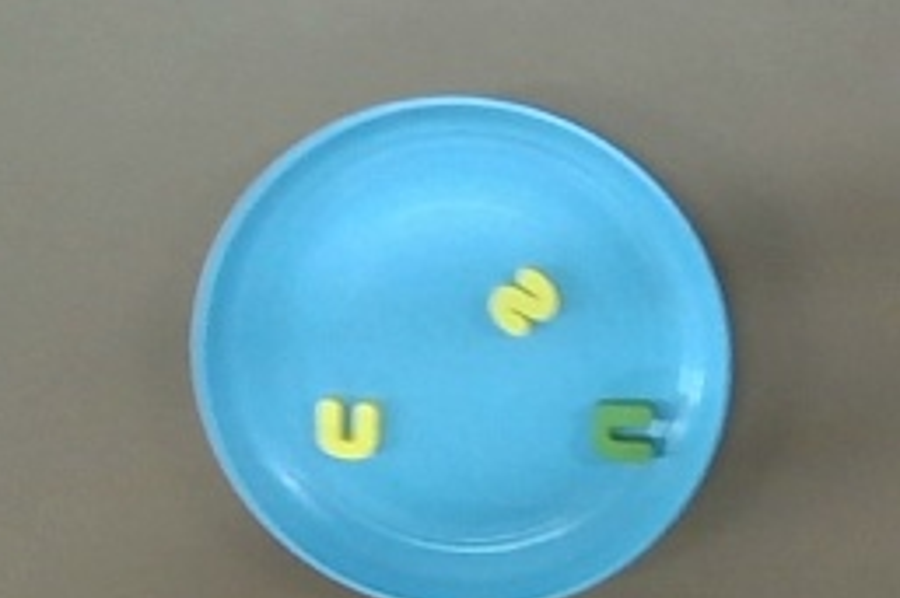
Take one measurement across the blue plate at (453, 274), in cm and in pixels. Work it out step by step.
Actual size ≈ 19.8 cm
Edges: (194, 354), (730, 354)
Apparent size = 730 − 194 = 536 px
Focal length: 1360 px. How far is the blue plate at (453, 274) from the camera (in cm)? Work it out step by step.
Distance from the camera = focal length × actual size / apparent size = 1360 × 19.8 / 536 = 50.2 cm
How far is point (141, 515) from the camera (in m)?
0.550
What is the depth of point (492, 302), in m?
0.512
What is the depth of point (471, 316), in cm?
51.4
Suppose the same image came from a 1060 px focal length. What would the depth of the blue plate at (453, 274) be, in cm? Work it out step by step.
Distance from the camera = focal length × actual size / apparent size = 1060 × 19.8 / 536 = 39.2 cm
